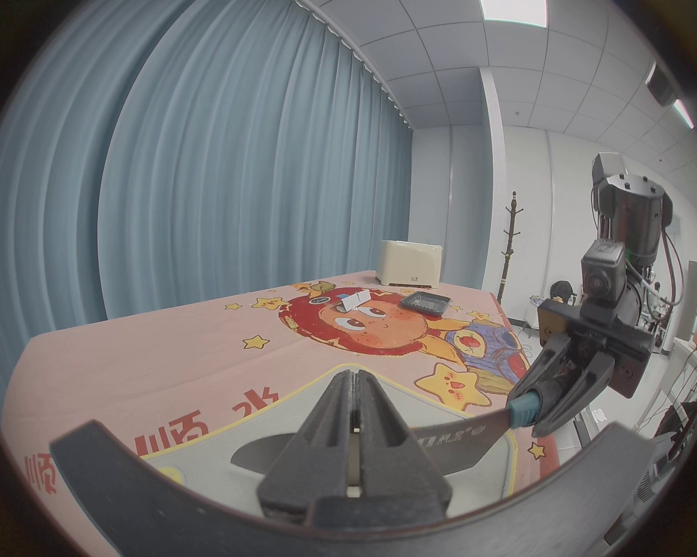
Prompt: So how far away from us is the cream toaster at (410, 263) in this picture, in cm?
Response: 64 centimetres from the camera.

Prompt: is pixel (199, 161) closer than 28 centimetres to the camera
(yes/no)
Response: No

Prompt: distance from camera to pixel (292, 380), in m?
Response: Its depth is about 0.18 metres.

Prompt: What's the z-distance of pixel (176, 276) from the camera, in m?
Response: I'd estimate 0.65 metres.

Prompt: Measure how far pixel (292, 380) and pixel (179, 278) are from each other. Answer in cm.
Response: About 83 centimetres apart.

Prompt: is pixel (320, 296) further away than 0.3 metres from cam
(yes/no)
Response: Yes

